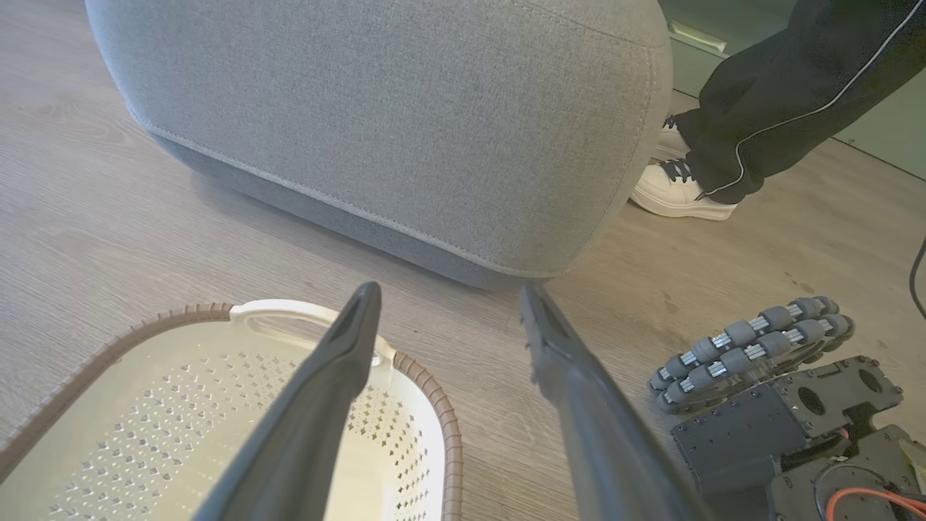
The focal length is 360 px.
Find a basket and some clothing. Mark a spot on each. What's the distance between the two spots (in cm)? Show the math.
Basket: at (120, 453), depth ≈ 22.1 cm
Clothing: at (786, 92), depth ≈ 54.5 cm
Gap across the image ≈ 84.1 cm
Depth gap = 54.5 − 22.1 = 32.4 cm
Straight-line distance = √(gap across the image² + depth gap²) = √(84.1² + 32.4²) = 90.1 cm
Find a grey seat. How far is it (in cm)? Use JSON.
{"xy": [438, 124], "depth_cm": 28.1}
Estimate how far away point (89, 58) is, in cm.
65.3
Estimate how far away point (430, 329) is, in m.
0.434
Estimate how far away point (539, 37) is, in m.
0.239
